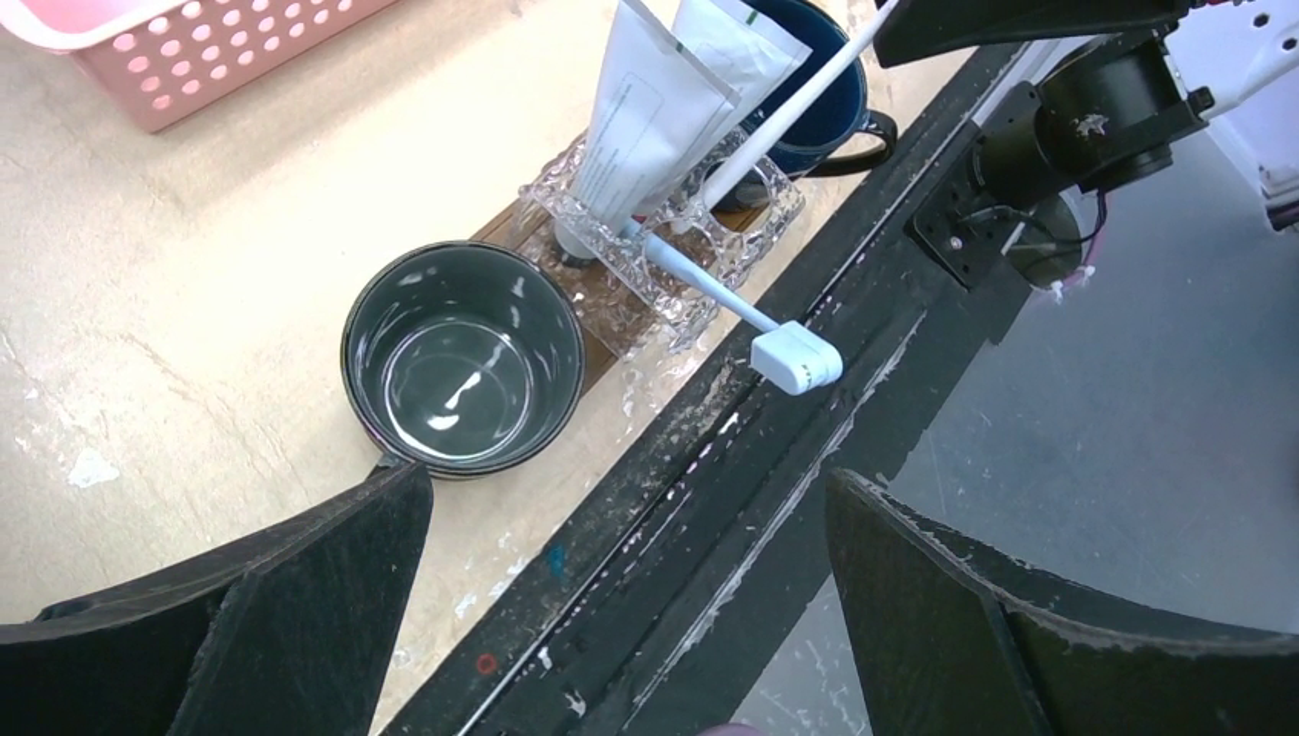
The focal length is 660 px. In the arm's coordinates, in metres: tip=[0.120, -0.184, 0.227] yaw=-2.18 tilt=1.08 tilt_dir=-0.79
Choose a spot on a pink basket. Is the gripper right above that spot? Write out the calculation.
Pink basket: pixel (169, 52)
Spot straight below the gripper: (507, 500)
Error right in the picture: about -0.164 m
Error up in the picture: about 0.189 m
Picture right, in the arm's axes = (cos(yaw), sin(yaw)) = (cos(-2.18), sin(-2.18)) = (-0.572, -0.820)
Picture up, in the arm's axes = (-sin(yaw), cos(yaw)) = (0.820, -0.572)
Move = error right * picture right + error up * picture up = -0.164 * (-0.572, -0.820) + 0.189 * (0.820, -0.572) = (0.249, 0.026) m
Goal = tip + move = (0.120, -0.184) + (0.249, 0.026) = (0.369, -0.158) m
Distance to move = sqrt(0.249^2 + 0.026^2) = 0.250 m
Lined up (within 0.02 m)? 0.250 >= 0.02, so no
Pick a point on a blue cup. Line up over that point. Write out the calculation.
Blue cup: pixel (837, 118)
Spot straight below the gripper: (507, 500)
Error right in the picture: about 0.151 m
Error up in the picture: about 0.199 m
Picture right, in the arm's axes = (cos(yaw), sin(yaw)) = (cos(-2.18), sin(-2.18)) = (-0.572, -0.820)
Picture up, in the arm's axes = (-sin(yaw), cos(yaw)) = (0.820, -0.572)
Move = error right * picture right + error up * picture up = 0.151 * (-0.572, -0.820) + 0.199 * (0.820, -0.572) = (0.077, -0.238) m
Goal = tip + move = (0.120, -0.184) + (0.077, -0.238) = (0.197, -0.422) m
Distance to move = sqrt(0.077^2 + (-0.238)^2) = 0.250 m
Lined up already (within 0.02 m)? 0.250 >= 0.02, so no
